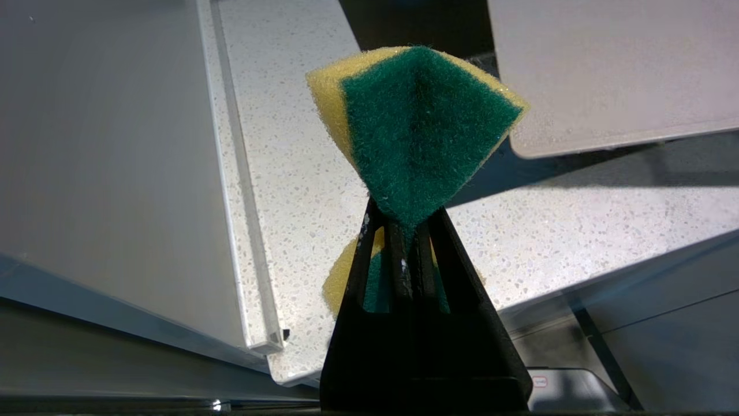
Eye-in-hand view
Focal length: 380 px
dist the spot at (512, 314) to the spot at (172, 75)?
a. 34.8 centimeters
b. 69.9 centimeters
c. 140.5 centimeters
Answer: a
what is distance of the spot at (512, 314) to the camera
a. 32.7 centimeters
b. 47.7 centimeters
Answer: a
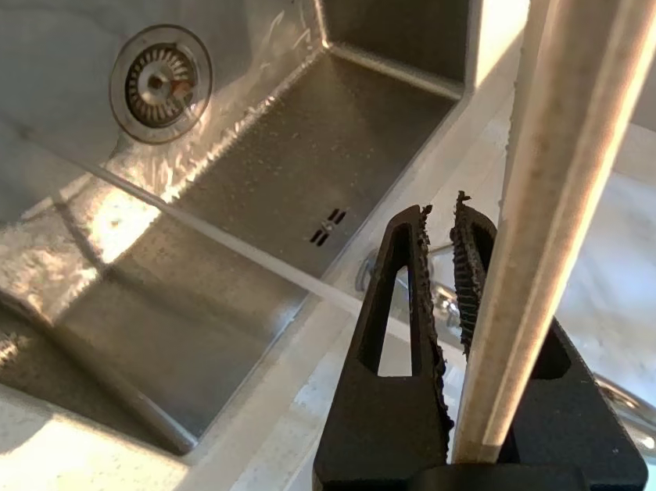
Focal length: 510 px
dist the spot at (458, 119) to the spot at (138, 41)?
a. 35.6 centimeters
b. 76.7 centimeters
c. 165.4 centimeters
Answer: a
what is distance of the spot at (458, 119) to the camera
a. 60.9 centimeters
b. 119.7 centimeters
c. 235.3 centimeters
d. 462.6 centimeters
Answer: a
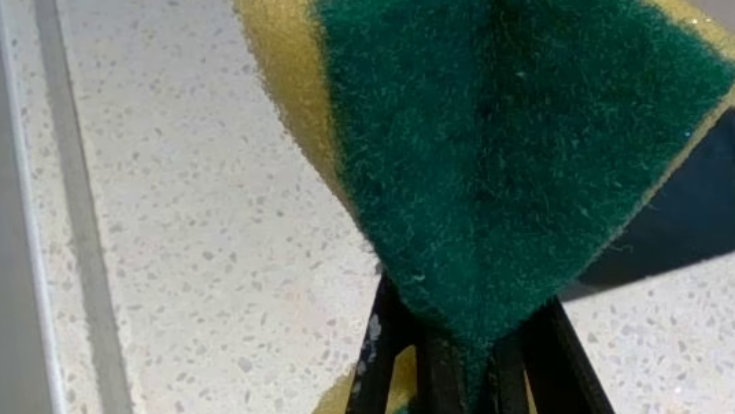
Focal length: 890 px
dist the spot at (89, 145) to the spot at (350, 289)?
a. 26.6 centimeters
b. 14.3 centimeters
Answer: b
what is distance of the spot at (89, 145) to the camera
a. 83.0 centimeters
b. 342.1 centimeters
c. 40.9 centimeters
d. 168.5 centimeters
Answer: c
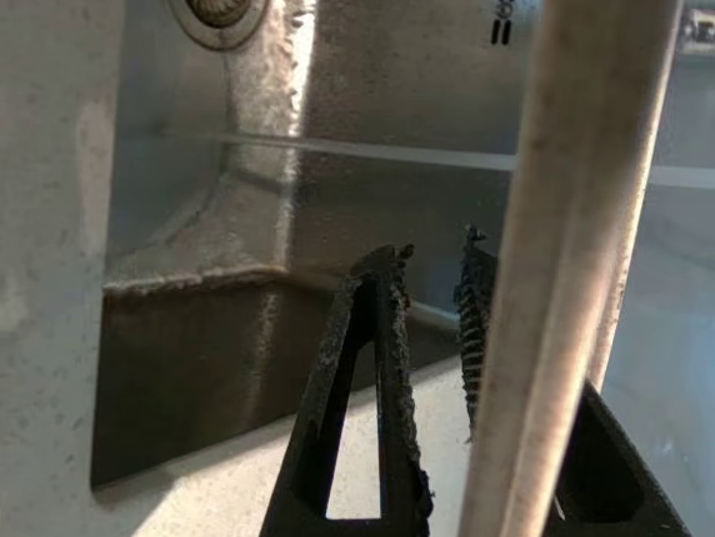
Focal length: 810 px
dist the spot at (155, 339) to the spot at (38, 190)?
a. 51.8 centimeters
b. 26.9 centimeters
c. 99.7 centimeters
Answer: b
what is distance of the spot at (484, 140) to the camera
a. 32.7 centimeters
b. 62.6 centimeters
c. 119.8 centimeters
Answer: b
